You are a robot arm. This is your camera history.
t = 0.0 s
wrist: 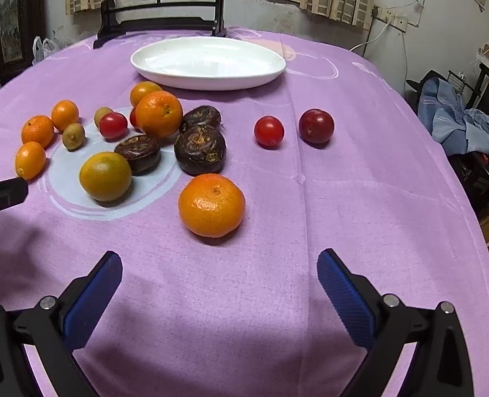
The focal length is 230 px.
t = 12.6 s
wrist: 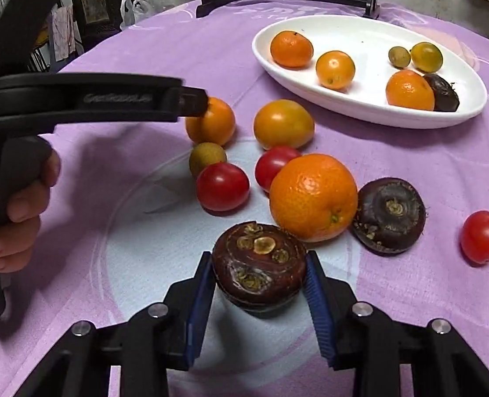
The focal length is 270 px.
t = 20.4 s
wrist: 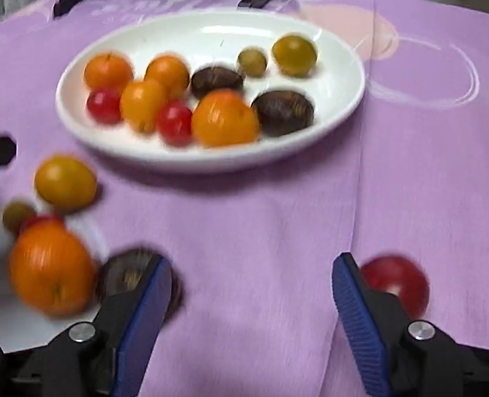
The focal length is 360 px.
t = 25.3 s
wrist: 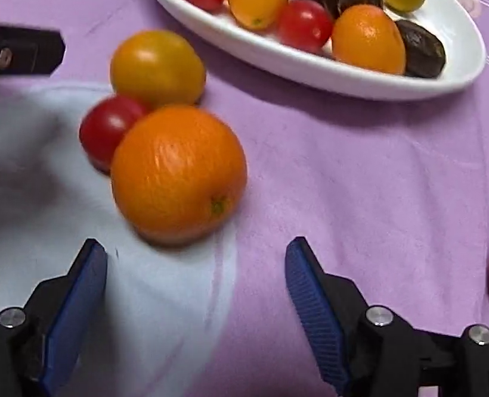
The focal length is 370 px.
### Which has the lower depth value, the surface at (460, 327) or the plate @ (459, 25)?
the surface at (460, 327)

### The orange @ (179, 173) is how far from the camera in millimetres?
103 millimetres

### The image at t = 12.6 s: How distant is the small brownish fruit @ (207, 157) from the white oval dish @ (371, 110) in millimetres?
114 millimetres

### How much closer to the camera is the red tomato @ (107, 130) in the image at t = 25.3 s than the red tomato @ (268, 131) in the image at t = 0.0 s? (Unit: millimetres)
94 millimetres

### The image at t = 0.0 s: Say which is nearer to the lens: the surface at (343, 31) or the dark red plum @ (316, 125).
the dark red plum @ (316, 125)

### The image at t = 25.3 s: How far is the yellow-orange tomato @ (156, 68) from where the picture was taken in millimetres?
137 millimetres

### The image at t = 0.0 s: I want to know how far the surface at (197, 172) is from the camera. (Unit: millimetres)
189 millimetres

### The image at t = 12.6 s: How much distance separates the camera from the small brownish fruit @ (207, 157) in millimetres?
168 millimetres

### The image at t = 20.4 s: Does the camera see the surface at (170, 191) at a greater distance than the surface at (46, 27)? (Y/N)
N

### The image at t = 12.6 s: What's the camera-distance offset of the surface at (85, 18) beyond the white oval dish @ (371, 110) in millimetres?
1119 millimetres

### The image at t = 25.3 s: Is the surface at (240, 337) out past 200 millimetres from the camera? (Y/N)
N

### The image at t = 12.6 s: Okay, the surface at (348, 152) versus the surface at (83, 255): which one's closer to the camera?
the surface at (83, 255)

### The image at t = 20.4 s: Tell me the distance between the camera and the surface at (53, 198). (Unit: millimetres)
196 millimetres

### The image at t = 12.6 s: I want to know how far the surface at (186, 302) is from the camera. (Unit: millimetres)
84 millimetres

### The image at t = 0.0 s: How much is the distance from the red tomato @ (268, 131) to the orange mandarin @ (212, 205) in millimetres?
113 millimetres

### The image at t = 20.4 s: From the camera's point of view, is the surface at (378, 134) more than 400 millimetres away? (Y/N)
N

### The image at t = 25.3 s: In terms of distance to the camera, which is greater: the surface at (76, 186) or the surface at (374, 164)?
the surface at (374, 164)

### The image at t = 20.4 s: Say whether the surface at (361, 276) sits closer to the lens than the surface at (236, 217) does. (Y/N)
Y

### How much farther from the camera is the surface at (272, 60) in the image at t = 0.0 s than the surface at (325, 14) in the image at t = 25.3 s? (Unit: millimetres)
197 millimetres

